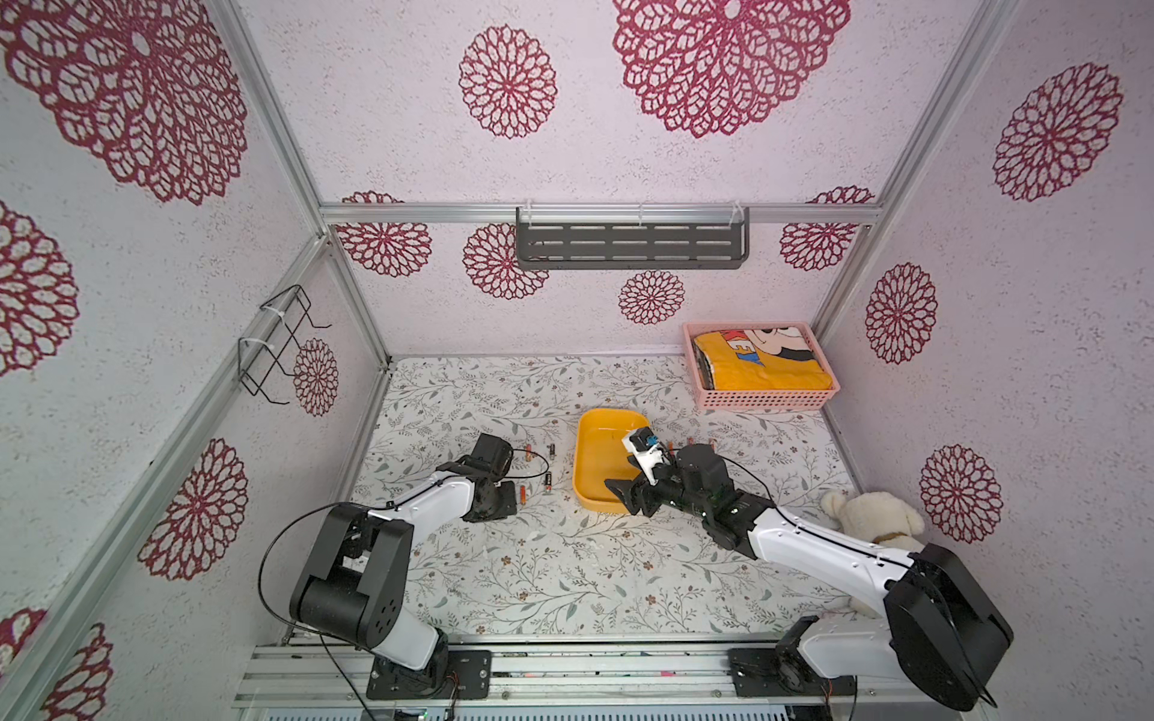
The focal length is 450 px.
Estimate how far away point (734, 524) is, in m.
0.611
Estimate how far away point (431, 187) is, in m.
0.920
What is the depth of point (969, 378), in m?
0.776
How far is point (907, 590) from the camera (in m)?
0.434
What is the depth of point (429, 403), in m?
1.146
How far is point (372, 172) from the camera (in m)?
0.899
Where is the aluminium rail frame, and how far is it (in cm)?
(458, 679), 74.8 cm
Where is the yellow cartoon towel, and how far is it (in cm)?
(763, 358), 113.8 cm
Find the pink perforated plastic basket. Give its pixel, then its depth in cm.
(735, 366), 109.0 cm
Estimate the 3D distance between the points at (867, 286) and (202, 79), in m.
1.313
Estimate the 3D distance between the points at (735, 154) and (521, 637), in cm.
100.7
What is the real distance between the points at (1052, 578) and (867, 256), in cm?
69.1
